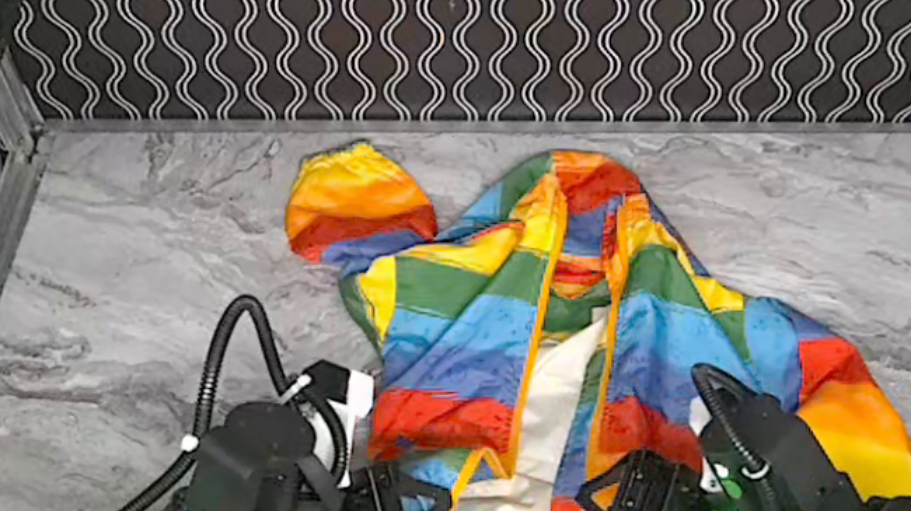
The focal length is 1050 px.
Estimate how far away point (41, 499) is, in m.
0.93
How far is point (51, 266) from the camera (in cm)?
109.8
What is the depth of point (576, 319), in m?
1.04
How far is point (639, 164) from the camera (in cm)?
119.4
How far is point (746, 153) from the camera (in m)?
1.21
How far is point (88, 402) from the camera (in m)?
1.00
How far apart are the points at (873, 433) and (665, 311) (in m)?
0.21
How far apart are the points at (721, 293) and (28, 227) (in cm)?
73.8
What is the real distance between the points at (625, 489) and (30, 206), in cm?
76.0
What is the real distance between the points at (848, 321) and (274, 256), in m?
0.59
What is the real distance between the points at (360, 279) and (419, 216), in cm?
13.1
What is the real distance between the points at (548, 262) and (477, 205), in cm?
13.8
